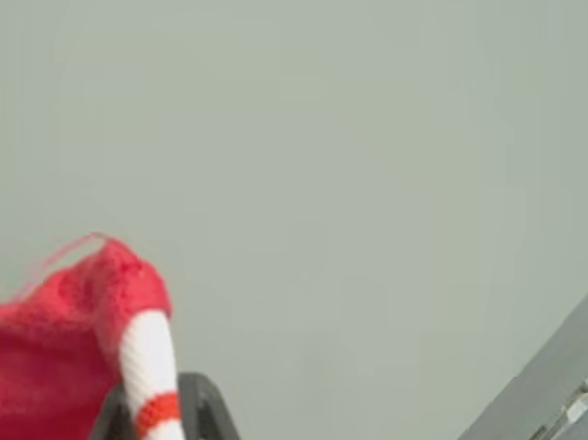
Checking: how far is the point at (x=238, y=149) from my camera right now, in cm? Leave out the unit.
58.6
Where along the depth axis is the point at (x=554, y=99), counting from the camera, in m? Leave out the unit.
0.533
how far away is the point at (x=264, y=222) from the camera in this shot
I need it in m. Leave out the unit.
0.582
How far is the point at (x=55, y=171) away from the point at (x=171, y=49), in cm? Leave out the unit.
14.4
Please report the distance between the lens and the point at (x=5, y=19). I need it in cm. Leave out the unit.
63.6
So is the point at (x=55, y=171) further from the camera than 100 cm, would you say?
Nope
